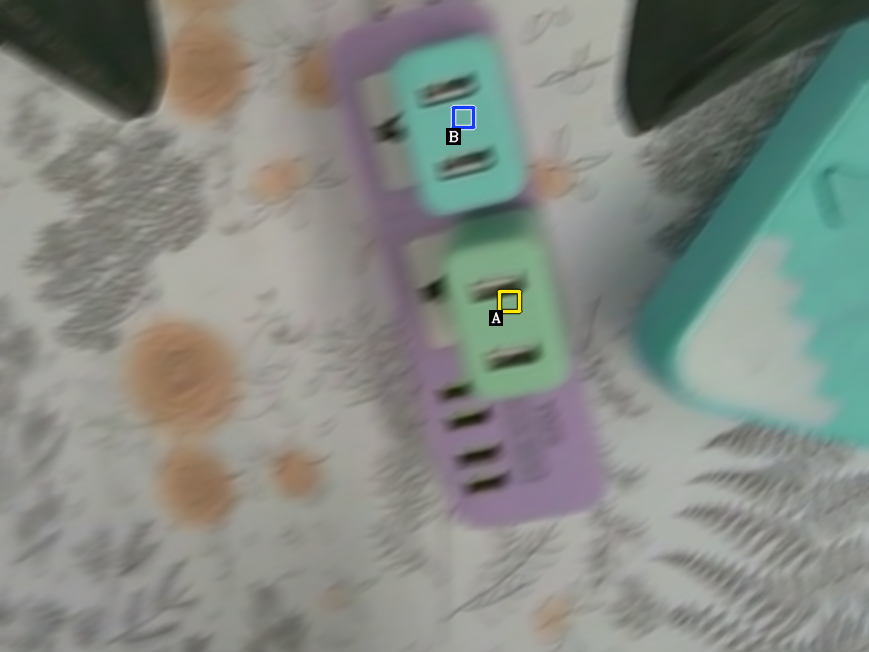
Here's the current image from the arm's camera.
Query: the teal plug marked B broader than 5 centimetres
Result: Nope
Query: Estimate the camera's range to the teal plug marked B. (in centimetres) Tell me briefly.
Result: Maybe 22.0 centimetres.
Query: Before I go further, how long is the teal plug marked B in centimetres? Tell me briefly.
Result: Around 4.1 centimetres long.
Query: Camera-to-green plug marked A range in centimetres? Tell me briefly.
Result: Roughly 22.6 centimetres.
